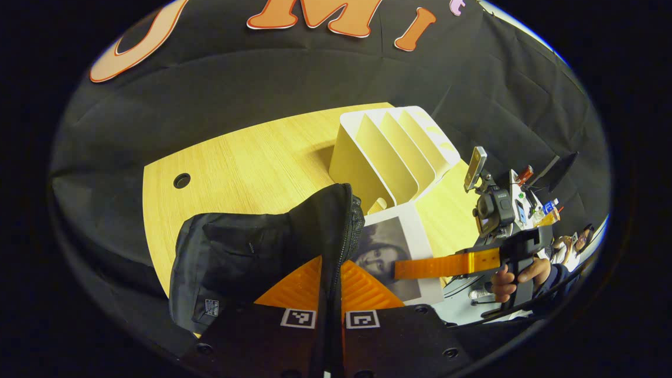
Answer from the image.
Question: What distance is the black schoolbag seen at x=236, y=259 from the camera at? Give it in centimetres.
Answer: 28.9

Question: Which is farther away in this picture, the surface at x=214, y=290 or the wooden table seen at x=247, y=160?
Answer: wooden table seen at x=247, y=160

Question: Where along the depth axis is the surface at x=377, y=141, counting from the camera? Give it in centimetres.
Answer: 42.4

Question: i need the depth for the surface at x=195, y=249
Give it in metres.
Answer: 0.265

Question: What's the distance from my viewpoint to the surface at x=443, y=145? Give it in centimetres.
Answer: 50.8

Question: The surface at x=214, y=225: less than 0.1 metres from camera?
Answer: no

